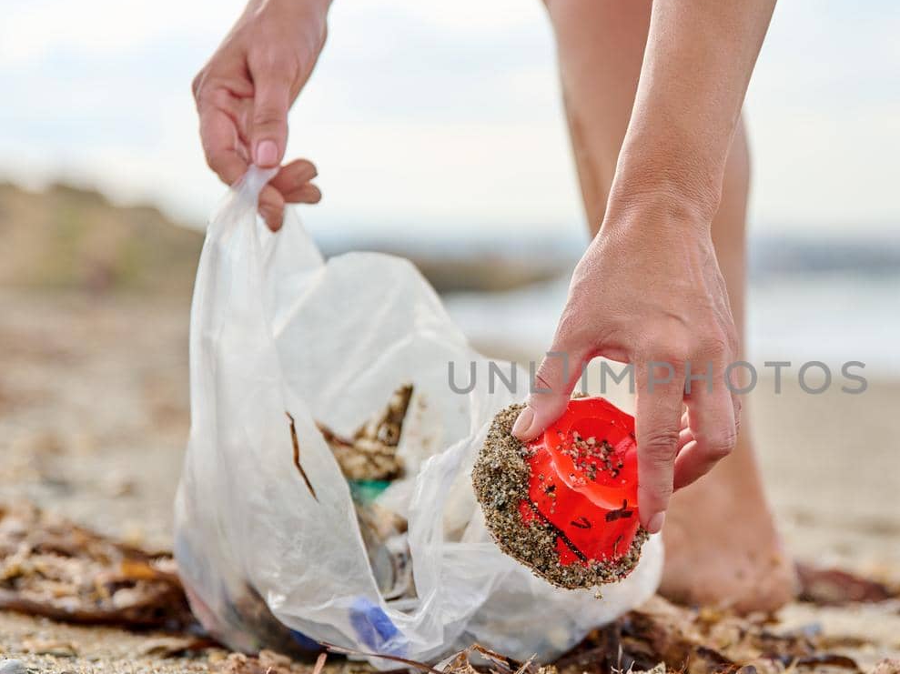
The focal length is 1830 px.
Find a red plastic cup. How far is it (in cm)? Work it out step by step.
Pixel: (586, 482)
Edges: (585, 397), (588, 565)
Size in the image = √((588 - 585)² + (565 - 397)²) = 168 px
True size ≈ 8.9 cm
Distance = focal length × true size / size in the image = 1830 × 8.9 / 168 = 96.9 cm
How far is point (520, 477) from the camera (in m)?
0.99
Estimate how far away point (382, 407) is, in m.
1.27
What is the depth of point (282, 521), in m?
1.11
